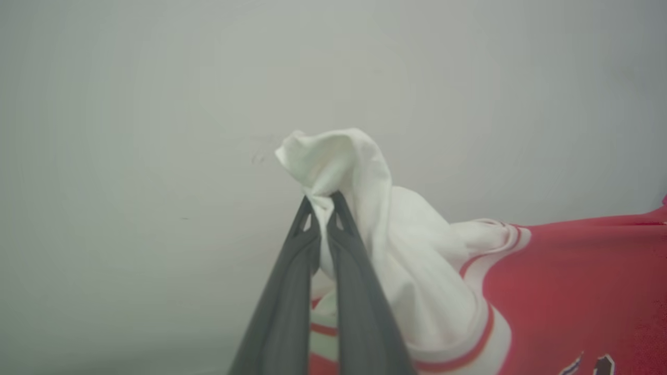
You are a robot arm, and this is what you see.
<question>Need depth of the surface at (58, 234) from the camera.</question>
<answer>33.7 centimetres.</answer>
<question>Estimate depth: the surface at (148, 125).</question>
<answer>Maybe 32.8 centimetres.</answer>
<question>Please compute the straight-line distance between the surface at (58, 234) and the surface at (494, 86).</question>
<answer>Approximately 70.1 centimetres.</answer>
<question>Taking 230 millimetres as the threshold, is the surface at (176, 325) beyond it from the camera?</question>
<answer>Yes</answer>
